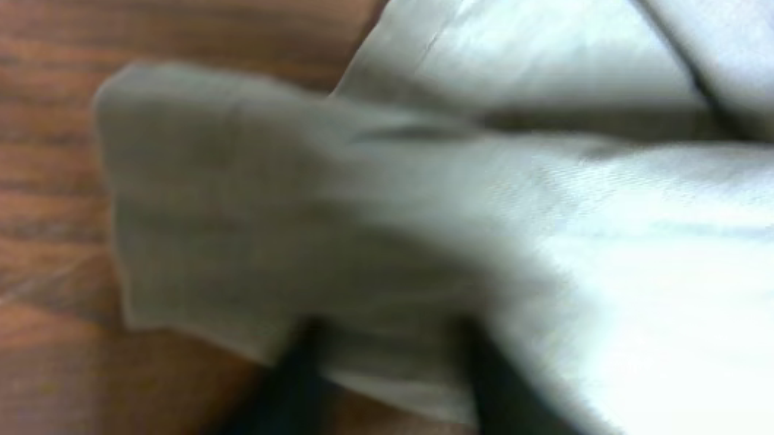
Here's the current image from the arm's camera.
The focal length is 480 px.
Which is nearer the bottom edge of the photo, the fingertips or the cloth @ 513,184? the fingertips
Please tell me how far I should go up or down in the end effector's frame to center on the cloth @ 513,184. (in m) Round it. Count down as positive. -0.02
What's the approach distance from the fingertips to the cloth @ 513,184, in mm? 26
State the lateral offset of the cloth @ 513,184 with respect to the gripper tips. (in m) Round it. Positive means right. +0.03
